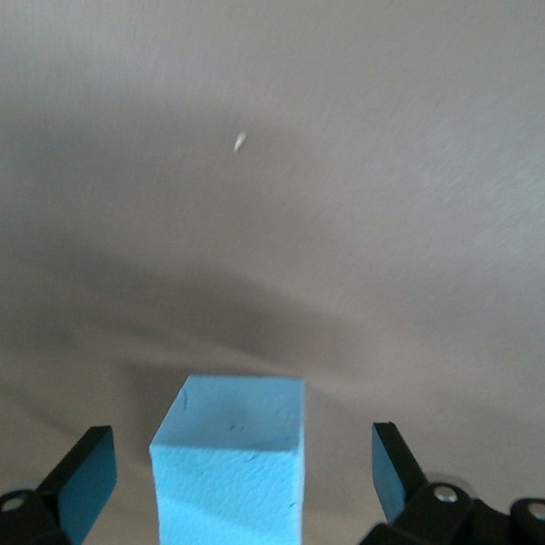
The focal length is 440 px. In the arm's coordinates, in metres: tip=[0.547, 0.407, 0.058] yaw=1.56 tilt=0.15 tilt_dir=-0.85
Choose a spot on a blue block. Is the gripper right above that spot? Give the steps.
Blue block: at (231, 461)
Spot straight below the gripper: (263, 369)
Error right in the image ≈ -0.005 m
Error up in the image ≈ -0.011 m
Image right, in the arm's axes = (cos(yaw), sin(yaw)) = (cos(1.56), sin(1.56)) = (0.011, 1.000)
Image up, in the arm's axes = (-sin(yaw), cos(yaw)) = (-1.000, 0.011)
Move = error right · image right + error up · image up = -0.005 · (0.011, 1.000) + (-0.011) · (-1.000, 0.011) = (0.011, -0.005) m
New position = tip + move = (0.547, 0.407) + (0.011, -0.005) = (0.558, 0.402) m
Distance to move = √(0.011² + (-0.005)²) = 0.012 m
Lined up (within 0.02 m)? 0.012 < 0.02, so yes
